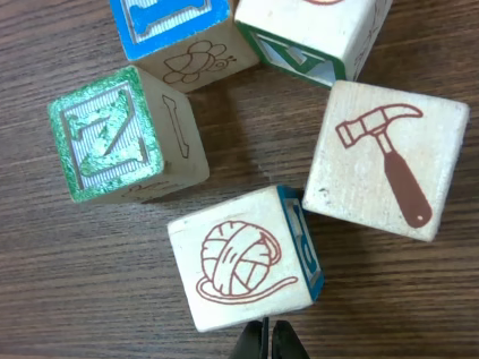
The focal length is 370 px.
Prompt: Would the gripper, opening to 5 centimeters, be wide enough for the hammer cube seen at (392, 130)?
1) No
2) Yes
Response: 2)

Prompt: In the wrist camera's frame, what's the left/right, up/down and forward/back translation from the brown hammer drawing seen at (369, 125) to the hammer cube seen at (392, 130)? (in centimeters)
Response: right: 0.5 centimeters, down: 0.1 centimeters and back: 0.1 centimeters

